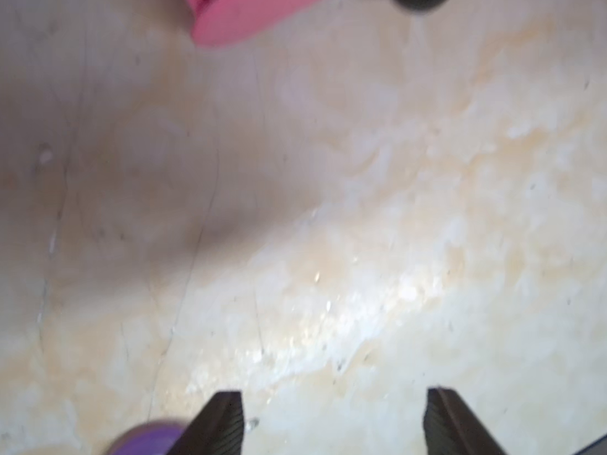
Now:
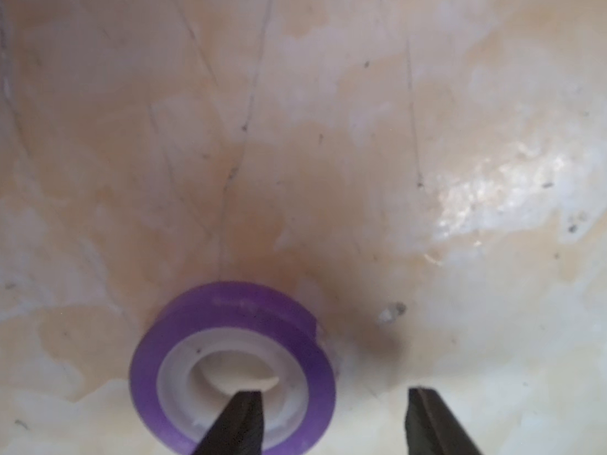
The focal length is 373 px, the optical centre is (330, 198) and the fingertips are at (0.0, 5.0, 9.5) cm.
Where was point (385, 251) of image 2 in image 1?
[246, 389]
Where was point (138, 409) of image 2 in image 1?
out of view
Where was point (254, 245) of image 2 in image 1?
[172, 393]
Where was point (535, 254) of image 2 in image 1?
[323, 383]
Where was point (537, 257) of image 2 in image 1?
[324, 385]
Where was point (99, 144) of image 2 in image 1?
[88, 344]
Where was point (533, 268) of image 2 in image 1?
[323, 391]
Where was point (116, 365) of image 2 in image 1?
out of view
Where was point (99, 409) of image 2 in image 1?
out of view
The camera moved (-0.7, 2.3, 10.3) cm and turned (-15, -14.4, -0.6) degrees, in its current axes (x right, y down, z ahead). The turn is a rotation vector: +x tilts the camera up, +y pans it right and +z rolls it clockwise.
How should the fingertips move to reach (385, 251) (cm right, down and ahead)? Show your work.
In image 1: (246, 389)
Lens distortion: small
Without the rotation = (246, 389) rotated by (15, 14.4, 0.6) degrees = (343, 275)
Parallax in x = 343 - 385 = -42 px
Pixels from centre = 343 - 330 = 13 px
Depth = (focal length * move right - pixels from centre * move ahead) / parallax = (373 * (-0.7) - 13 * 10.3) / (-42) = (-261.1 - 133.9) / (-42) = -395 / (-42) = 9.4 cm
Right of the camera = (x - centre x) * depth / focal length = (385 - 330) * 9.4 / 373 = 1.4 cm
Down from the camera = (y - centre y) * depth / focal length = (251 - 198) * 9.4 / 373 = 1.3 cm
Offset = (right, down, depth) - fingertips = (1.4, 1.3, 9.4) - (0.0, 5.0, 9.5) = (1.4, -3.7, -0.1) cm
If I closed now, would that point be between the fingertips? no
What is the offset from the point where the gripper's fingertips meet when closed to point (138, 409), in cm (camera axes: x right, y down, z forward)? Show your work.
In image 1: out of view, so can't triangulate
Depth ≈ 10.3 cm
Right of the camera ≈ -5.3 cm
Down from the camera ≈ 5.5 cm
Offset = (right, down, depth) - fingertips = (-5.3, 5.5, 10.3) - (0.0, 5.0, 9.5) = (-5.3, 0.5, 0.8) cm
If I closed now, would that point be between the fingertips? no
